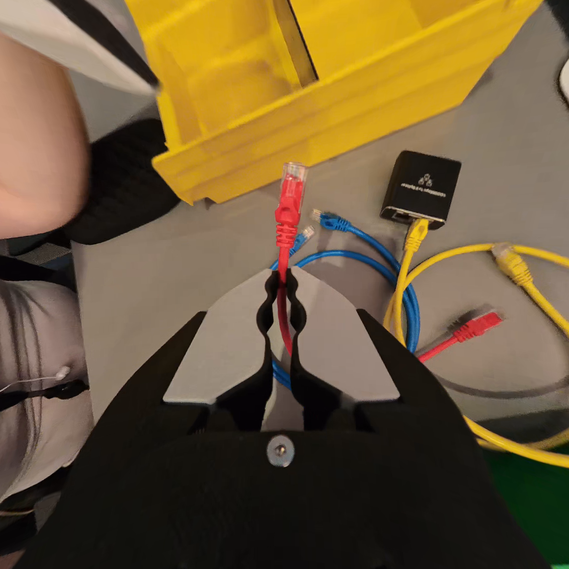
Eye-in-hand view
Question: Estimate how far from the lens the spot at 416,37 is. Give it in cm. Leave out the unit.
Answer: 14.4

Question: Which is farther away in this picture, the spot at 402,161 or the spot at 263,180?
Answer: spot at 263,180

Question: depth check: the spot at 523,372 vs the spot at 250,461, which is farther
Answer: spot at 523,372

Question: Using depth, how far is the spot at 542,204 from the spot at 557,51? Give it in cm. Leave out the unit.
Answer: 14.5

